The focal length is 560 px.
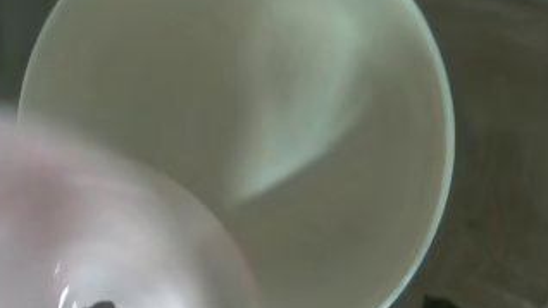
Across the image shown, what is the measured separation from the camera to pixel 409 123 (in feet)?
0.512

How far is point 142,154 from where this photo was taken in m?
0.172

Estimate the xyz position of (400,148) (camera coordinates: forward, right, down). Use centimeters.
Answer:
(16.1, 3.6, -0.2)

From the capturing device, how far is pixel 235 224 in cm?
18.0

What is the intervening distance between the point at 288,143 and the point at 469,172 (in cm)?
6.2

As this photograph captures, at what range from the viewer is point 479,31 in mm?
184

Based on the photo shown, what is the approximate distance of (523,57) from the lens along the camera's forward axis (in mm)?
180

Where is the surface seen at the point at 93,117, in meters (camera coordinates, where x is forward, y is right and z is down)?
(0.163, -0.053, -0.011)

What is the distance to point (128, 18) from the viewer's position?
15.2 centimetres

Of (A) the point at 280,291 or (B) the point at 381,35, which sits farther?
(A) the point at 280,291

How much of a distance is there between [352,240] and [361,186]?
0.016m

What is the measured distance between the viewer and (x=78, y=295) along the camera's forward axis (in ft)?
0.485

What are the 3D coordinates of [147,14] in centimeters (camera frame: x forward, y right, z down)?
(15.3, -3.5, -3.9)

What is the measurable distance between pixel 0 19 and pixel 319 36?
0.551 ft

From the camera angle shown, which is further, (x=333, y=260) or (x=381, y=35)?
(x=333, y=260)

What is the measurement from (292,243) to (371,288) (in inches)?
1.14

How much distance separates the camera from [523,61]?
0.590 feet

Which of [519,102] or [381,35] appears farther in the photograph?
[519,102]

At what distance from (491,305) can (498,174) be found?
4.2 cm

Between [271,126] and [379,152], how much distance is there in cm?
3.3

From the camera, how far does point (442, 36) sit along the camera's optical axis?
18.8cm
